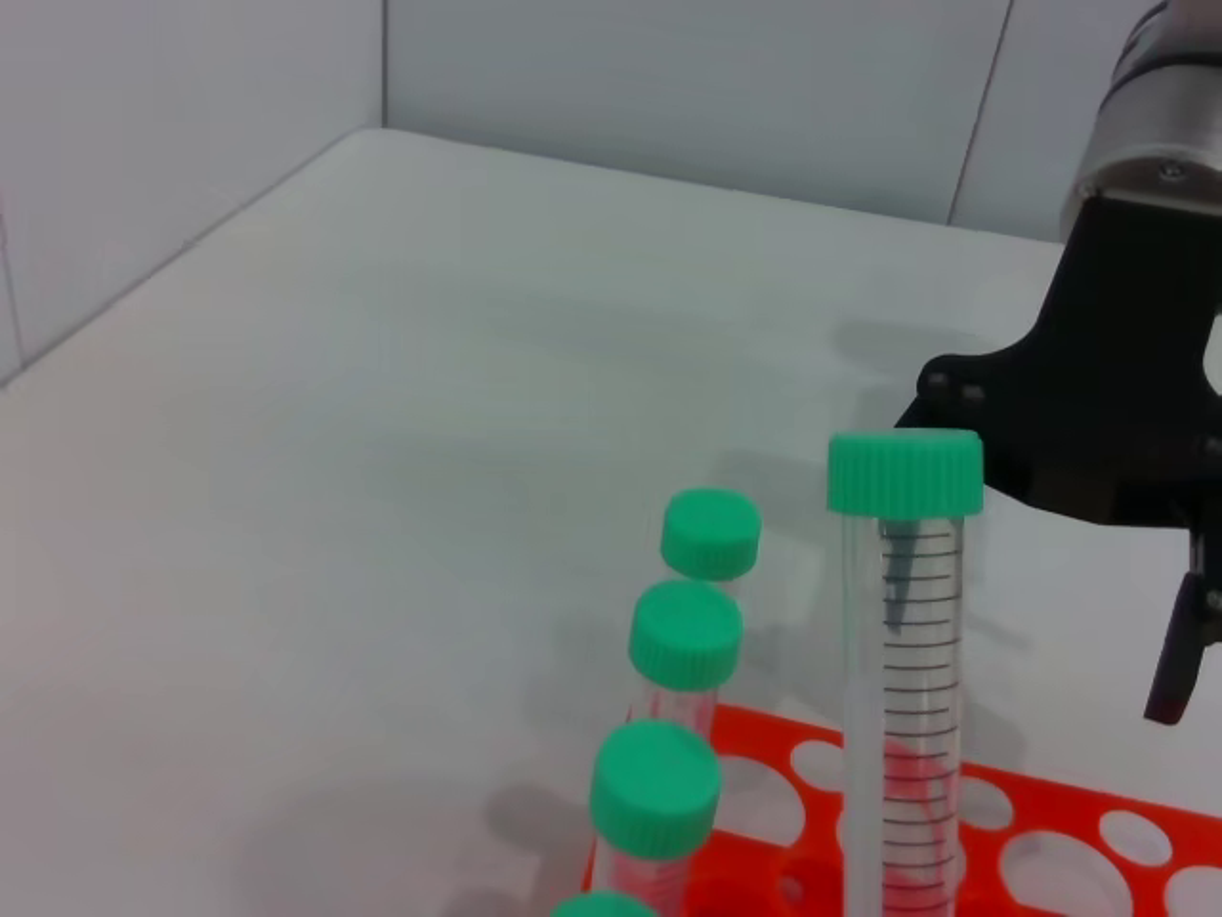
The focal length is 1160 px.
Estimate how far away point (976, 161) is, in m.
0.739
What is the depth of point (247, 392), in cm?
48.7
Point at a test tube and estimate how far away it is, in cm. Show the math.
Position in the image: (655, 788)
Endpoints: (590, 803), (710, 829)
Apparent span = sqrt((710 - 590)^2 + (829 - 803)^2) = 123 px
Actual span ≈ 1.9 cm
Distance from the camera = focal length * actual span / apparent span = 1160 * 1.9 / 123 = 17.9 cm
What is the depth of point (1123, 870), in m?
0.263
